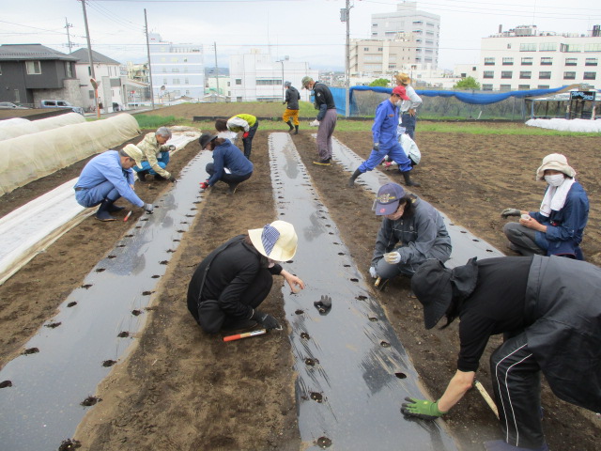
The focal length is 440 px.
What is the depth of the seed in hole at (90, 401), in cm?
226.0
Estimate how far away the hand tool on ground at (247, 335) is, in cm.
281.6
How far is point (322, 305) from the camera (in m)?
3.209
